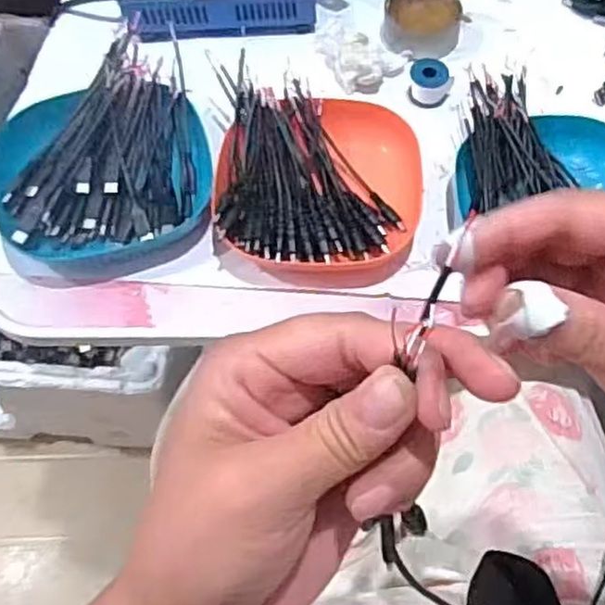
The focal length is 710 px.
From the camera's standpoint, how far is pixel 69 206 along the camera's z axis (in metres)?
0.498

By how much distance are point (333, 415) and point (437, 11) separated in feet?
1.490

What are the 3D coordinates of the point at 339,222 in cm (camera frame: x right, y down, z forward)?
(2.6, -5.4, 47.7)

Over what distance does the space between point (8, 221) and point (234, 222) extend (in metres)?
0.141

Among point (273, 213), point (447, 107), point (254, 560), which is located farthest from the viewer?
point (447, 107)

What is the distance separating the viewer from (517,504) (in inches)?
18.73

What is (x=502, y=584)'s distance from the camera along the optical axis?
0.393 meters

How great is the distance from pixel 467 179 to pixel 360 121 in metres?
0.087

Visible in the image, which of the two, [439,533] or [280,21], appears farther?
[280,21]

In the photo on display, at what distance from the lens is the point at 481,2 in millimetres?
589

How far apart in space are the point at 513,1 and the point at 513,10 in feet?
0.040

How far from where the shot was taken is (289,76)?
1.672ft

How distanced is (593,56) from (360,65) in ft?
0.644

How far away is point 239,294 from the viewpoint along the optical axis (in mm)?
485

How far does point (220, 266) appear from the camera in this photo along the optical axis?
0.491 m

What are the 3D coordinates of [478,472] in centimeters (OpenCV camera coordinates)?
(12.4, 11.8, 49.4)

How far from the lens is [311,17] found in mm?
582

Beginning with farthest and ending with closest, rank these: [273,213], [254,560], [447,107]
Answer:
[447,107], [273,213], [254,560]

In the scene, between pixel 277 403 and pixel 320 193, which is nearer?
pixel 277 403

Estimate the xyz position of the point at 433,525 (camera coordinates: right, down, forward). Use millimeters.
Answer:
(94, 156, 504)

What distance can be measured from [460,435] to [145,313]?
0.231 metres

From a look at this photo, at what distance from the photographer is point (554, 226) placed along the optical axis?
220 mm

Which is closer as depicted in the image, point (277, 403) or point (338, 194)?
point (277, 403)
